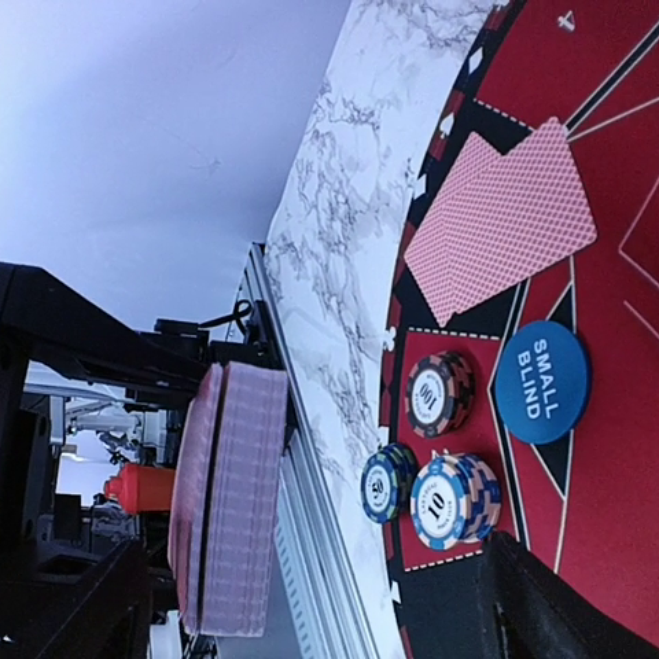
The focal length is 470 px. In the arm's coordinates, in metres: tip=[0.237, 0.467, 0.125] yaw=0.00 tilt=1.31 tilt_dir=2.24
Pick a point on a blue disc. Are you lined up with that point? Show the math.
Blue disc: pixel (544, 371)
Spot straight below the gripper: (316, 565)
Gap right in the image: about -0.015 m, after correcting for the viewing angle (in raw pixels, the point is right of the landing spot)
Gap up in the image: about 0.060 m
Image right, in the arm's axes = (cos(yaw), sin(yaw)) = (cos(0.00), sin(0.00)) = (1.000, 0.000)
Image up, in the arm's axes = (-sin(yaw), cos(yaw)) = (0.000, 1.000)
Move = gap right * image right + gap up * image up = -0.015 * (1.000, 0.000) + 0.060 * (0.000, 1.000) = (-0.015, 0.060) m
New position = tip + move = (0.237, 0.467) + (-0.015, 0.060) = (0.222, 0.527) m
Length of the move = sqrt((-0.015)^2 + 0.060^2) = 0.062 m
Lined up (within 0.02 m)? 0.062 >= 0.02, so no
